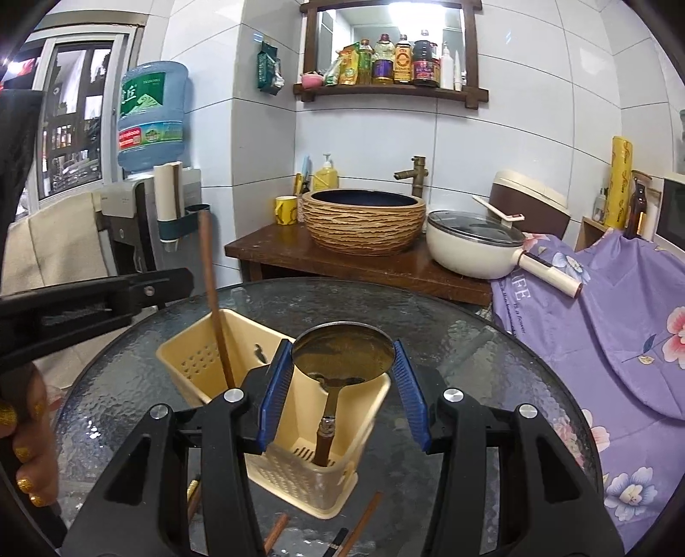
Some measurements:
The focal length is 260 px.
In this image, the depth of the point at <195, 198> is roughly 805 millimetres.
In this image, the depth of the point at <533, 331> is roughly 490 millimetres.
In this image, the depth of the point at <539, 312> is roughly 492 millimetres.
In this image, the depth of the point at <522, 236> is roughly 570 millimetres.
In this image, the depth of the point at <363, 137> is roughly 950 millimetres.
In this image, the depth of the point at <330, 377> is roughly 119 millimetres.
